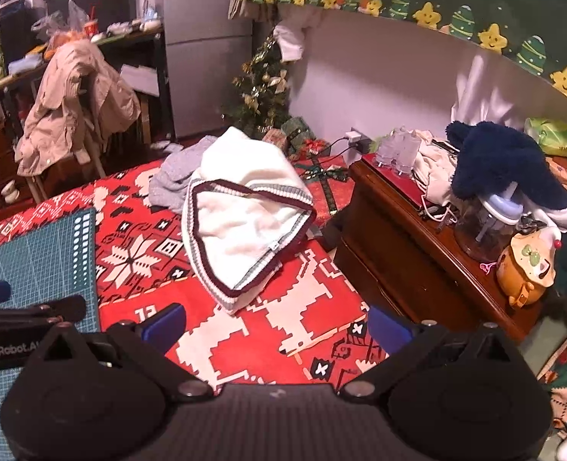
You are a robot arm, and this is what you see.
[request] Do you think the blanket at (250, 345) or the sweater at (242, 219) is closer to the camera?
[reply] the blanket
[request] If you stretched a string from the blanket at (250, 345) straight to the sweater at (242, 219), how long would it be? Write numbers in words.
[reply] fifteen centimetres
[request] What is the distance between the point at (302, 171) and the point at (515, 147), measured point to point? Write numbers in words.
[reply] seventy-seven centimetres
